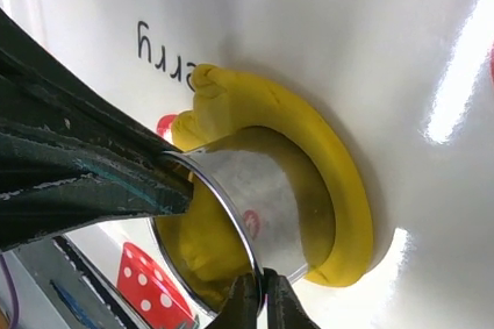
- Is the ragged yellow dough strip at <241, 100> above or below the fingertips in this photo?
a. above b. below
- a. above
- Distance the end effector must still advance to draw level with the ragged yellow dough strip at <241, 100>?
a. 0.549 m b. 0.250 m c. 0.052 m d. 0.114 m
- c. 0.052 m
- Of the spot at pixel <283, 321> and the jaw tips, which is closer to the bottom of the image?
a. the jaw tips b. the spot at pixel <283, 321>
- b. the spot at pixel <283, 321>
